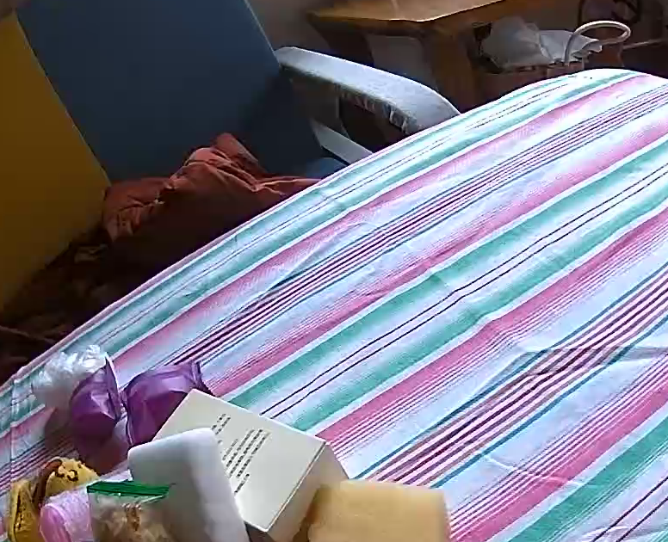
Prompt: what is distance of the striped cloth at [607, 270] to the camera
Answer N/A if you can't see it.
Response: 0.315 m.

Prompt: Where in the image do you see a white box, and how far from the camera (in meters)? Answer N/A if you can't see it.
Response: [262, 468], 0.223 m

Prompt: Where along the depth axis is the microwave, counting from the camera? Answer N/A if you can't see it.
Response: N/A

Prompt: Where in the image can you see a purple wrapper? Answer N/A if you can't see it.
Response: [142, 399]

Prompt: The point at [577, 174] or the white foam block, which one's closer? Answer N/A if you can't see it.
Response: The white foam block.

